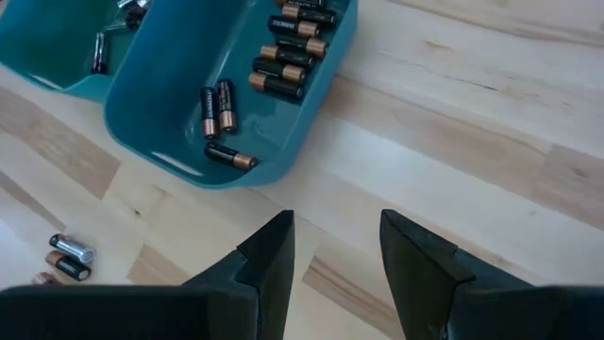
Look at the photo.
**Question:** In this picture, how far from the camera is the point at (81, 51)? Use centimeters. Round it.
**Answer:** 35 cm

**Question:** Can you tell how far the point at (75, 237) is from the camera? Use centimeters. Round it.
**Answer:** 32 cm

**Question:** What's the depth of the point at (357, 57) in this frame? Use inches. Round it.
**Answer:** 10 in

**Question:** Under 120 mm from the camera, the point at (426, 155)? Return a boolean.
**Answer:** false

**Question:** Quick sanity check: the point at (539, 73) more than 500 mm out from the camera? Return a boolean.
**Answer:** false

